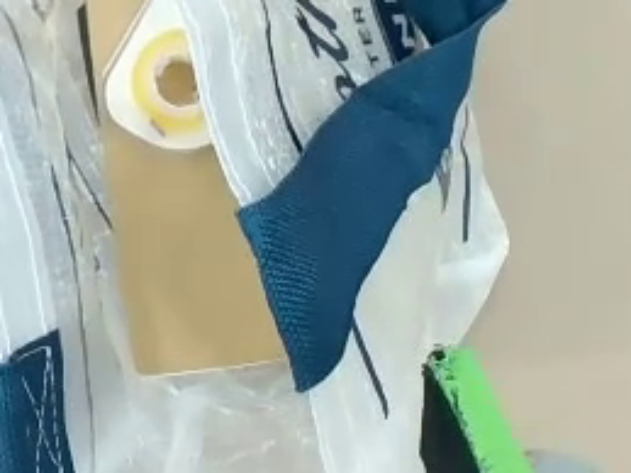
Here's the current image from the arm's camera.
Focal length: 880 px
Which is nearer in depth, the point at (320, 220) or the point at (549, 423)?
the point at (320, 220)
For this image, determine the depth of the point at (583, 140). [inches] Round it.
about 17 in
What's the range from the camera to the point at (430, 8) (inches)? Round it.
about 13 in
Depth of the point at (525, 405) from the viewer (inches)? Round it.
about 18 in
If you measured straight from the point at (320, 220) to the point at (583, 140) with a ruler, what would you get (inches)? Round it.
about 11 in
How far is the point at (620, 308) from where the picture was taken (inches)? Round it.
about 17 in
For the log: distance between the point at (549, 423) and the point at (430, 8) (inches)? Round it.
about 10 in
